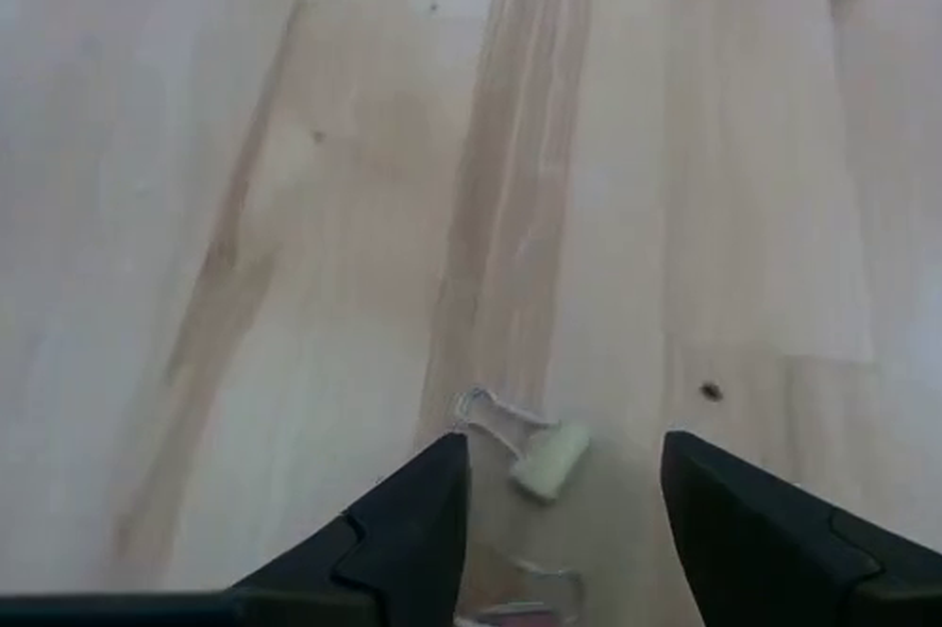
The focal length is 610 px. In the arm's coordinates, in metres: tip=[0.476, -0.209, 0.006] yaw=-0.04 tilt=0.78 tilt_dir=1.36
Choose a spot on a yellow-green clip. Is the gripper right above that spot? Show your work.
Yellow-green clip: pixel (546, 457)
Where the gripper would land: (547, 466)
Gap right in the image ≈ 0.000 m
Gap up in the image ≈ 0.002 m
Image right, in the arm's axes = (cos(yaw), sin(yaw)) = (cos(-0.04), sin(-0.04)) = (0.999, -0.040)
Image up, in the arm's axes = (-sin(yaw), cos(yaw)) = (0.040, 0.999)
Move = gap right * image right + gap up * image up = 0.000 * (0.999, -0.040) + 0.002 * (0.040, 0.999) = (0.000, 0.002) m
Goal = tip + move = (0.476, -0.209) + (0.000, 0.002) = (0.476, -0.207) m
Length of the move = sqrt(0.000^2 + 0.002^2) = 0.002 m
Lined up (within 0.02 m)? 0.002 < 0.02, so yes
